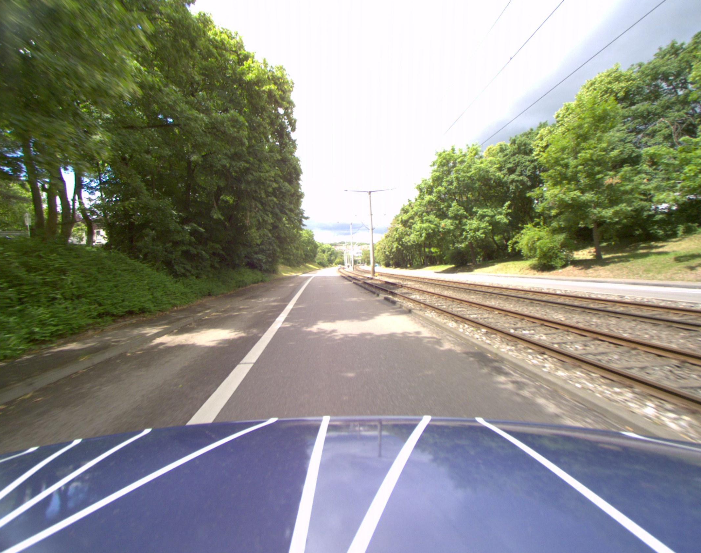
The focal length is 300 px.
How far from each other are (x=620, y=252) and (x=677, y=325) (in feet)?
85.0

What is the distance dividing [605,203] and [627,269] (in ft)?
22.4

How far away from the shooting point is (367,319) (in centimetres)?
882

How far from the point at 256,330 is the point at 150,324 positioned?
356cm

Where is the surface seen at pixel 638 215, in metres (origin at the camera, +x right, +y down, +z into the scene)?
(21.69, -4.72, 24.47)

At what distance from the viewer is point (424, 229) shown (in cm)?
3523

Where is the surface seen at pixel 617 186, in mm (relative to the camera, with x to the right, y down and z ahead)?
(15837, -5425, 19153)

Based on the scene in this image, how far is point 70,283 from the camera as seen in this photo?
669 cm

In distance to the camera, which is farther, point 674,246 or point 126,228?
point 674,246

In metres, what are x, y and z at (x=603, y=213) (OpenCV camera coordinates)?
(15.14, -3.87, 19.28)

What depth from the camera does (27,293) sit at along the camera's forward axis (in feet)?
19.5

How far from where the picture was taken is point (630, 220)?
88.5 ft

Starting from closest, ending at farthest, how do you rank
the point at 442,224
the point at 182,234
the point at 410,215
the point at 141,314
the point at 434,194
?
the point at 141,314
the point at 182,234
the point at 442,224
the point at 434,194
the point at 410,215

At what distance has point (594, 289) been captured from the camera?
1427cm

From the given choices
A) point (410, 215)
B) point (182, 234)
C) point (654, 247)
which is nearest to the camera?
point (182, 234)

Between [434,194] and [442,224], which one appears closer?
[442,224]

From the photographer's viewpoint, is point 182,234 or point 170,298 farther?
point 182,234

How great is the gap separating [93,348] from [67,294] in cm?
188

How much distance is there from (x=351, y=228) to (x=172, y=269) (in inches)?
2093

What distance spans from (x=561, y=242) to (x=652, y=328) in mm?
18456

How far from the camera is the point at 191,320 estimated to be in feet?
29.1

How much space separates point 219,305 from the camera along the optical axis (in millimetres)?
12127

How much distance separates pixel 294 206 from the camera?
20197mm
